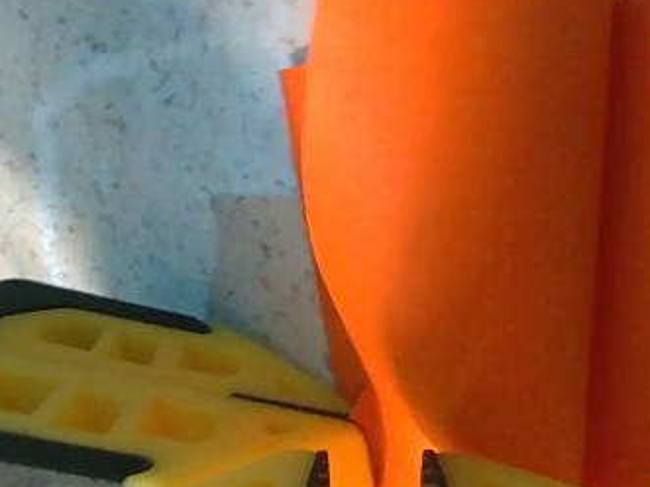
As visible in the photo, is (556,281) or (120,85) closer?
(556,281)

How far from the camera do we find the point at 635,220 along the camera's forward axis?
82 millimetres

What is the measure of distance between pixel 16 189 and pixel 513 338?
0.600 ft

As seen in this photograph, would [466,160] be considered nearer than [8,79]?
Yes

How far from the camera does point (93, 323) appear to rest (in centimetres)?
13.7

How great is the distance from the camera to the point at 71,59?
0.18 metres

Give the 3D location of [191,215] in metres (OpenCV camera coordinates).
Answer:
(-0.026, -0.006, 0.155)

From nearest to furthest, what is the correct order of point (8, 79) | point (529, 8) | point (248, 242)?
point (529, 8), point (248, 242), point (8, 79)

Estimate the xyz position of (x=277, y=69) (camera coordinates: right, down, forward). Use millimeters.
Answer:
(-8, -28, 125)

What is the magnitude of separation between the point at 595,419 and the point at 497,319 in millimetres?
23

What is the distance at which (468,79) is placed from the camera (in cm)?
7.3

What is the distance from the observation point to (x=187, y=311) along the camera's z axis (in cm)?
16.4

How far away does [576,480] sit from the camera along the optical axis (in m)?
0.09

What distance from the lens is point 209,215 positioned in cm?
15.0

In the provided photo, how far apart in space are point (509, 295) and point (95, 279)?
5.55 inches

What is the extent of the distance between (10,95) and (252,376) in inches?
5.04

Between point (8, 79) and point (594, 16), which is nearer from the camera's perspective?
point (594, 16)

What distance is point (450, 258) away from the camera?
3.08 inches

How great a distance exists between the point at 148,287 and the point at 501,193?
0.12 metres

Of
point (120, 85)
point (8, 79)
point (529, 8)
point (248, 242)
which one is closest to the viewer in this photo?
point (529, 8)

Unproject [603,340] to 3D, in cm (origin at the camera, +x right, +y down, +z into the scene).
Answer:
(3.2, 1.1, 8.8)

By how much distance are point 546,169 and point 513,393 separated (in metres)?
0.03

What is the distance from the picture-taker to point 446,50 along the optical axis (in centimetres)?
7.3
